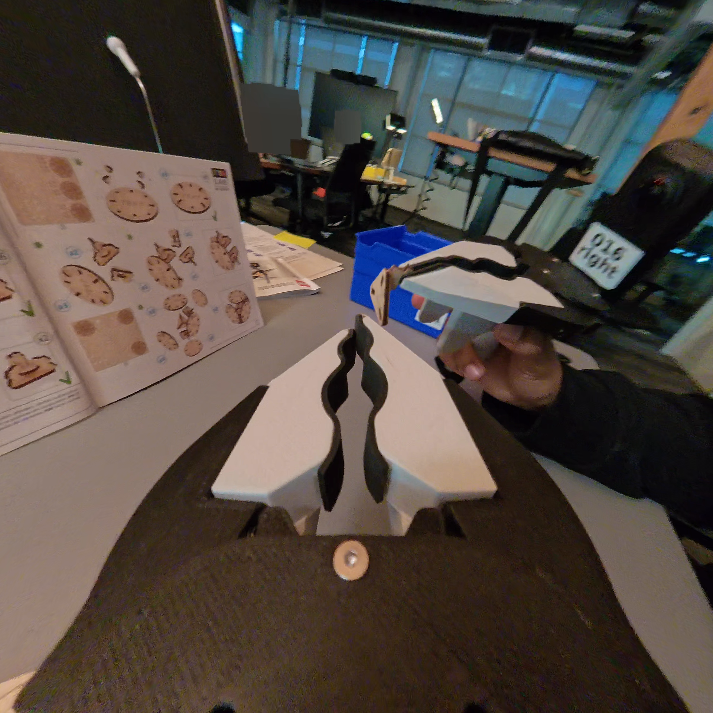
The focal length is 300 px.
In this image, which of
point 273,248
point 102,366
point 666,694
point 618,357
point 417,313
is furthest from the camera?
point 618,357

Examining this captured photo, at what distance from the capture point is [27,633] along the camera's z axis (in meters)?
0.126

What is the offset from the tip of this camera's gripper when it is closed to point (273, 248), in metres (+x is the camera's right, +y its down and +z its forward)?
(-0.166, -0.202, 0.449)

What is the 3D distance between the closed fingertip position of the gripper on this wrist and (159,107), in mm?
270

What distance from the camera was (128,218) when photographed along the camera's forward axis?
22.2 centimetres

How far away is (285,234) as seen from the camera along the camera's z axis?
712mm

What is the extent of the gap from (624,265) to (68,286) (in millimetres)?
363

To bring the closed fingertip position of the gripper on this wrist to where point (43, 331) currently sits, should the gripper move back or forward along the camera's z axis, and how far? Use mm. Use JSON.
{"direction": "forward", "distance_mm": 34}

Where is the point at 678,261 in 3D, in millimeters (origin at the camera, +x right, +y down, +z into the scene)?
(4195, -1231, 3895)

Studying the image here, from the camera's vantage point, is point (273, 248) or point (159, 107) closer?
point (159, 107)

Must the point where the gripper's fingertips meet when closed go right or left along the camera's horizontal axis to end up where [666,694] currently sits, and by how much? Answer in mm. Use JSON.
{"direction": "right", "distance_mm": 42}

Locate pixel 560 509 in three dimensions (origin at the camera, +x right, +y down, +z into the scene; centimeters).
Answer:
(4.2, 3.2, 6.2)

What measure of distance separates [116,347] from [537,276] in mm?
304

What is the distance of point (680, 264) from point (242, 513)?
5806 millimetres

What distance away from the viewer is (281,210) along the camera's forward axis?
3520 mm

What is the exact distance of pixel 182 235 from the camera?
26.1 centimetres

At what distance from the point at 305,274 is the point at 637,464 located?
492 millimetres

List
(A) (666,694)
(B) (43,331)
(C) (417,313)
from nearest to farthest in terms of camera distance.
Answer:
(A) (666,694) < (B) (43,331) < (C) (417,313)

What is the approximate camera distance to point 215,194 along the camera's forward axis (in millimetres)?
285

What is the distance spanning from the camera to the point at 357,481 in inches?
8.78

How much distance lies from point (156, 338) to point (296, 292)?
233 mm

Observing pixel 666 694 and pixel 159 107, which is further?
pixel 159 107

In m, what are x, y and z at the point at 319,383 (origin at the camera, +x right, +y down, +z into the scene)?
(-0.012, 0.009, 0.096)

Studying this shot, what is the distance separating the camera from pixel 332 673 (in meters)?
0.039

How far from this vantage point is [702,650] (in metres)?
0.186

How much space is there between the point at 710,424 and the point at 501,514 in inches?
12.98

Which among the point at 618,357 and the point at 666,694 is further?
the point at 618,357
